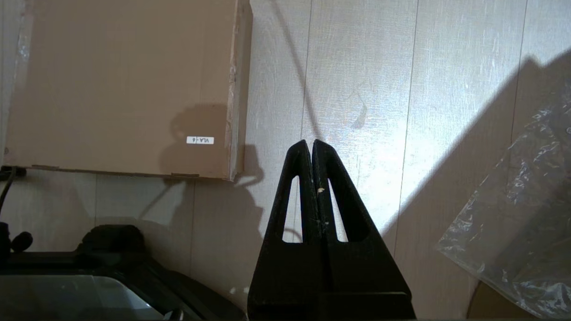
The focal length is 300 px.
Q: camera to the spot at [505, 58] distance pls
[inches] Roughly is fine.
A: 22 inches, roughly.
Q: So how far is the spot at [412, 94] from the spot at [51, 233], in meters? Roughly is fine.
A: They're about 0.78 meters apart.
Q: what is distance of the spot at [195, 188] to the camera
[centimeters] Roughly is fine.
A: Approximately 61 centimeters.
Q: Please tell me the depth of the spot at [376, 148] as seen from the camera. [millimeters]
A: It's about 577 millimeters away.
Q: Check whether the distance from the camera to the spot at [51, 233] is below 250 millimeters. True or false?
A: False
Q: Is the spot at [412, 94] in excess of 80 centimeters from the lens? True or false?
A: False
